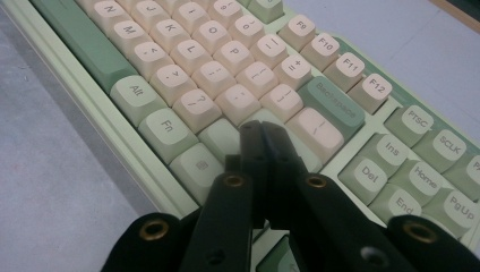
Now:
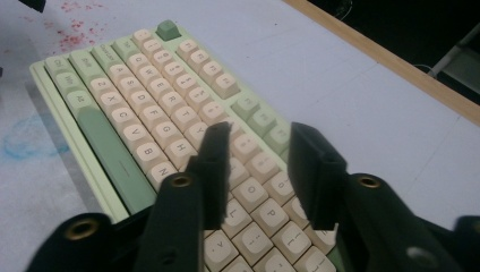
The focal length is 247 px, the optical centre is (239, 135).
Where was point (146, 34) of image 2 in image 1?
out of view
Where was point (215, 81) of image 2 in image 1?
out of view
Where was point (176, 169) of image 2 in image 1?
[126, 12]
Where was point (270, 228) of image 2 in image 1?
[232, 64]
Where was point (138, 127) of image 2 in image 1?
out of view
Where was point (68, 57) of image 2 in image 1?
out of view
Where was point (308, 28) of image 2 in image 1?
out of view
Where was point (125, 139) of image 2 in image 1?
out of view
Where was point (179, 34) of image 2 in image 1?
out of view
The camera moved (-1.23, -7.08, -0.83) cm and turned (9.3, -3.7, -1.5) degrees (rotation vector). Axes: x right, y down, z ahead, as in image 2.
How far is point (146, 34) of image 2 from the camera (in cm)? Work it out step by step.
In image 1: out of view, so can't triangulate
Depth by eye ≈ 23.3 cm
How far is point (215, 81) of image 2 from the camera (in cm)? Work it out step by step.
In image 1: out of view, so can't triangulate
Depth by eye ≈ 20.7 cm
